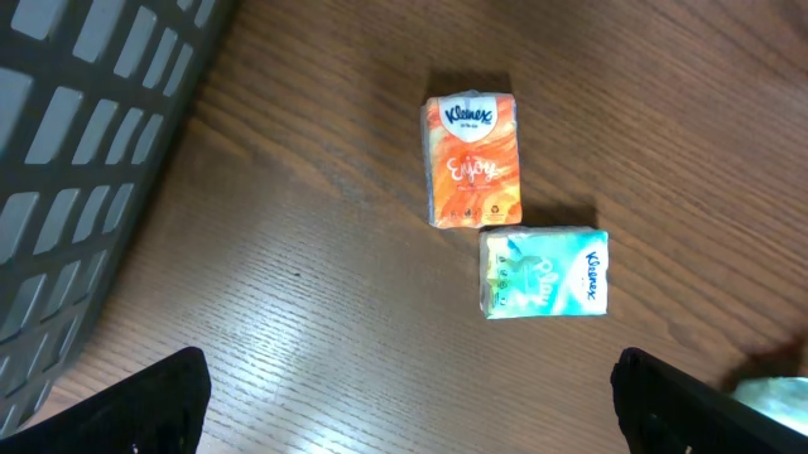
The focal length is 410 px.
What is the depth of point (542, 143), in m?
0.262
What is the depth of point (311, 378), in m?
0.265
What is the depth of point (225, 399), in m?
0.262
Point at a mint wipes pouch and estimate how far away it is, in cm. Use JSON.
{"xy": [543, 264], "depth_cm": 23.8}
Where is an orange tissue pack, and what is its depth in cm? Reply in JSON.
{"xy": [470, 117], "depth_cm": 23.0}
